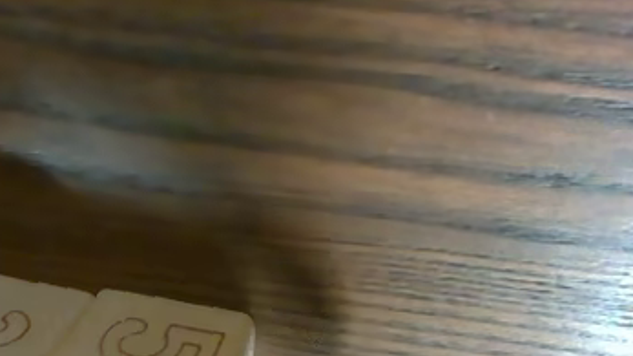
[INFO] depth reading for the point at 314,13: 84 mm.
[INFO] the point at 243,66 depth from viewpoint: 88 mm.
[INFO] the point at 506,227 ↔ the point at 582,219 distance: 11 mm.
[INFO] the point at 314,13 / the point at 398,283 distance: 45 mm.
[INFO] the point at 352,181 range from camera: 93 mm.
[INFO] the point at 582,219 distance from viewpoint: 91 mm.
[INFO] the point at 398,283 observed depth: 99 mm.
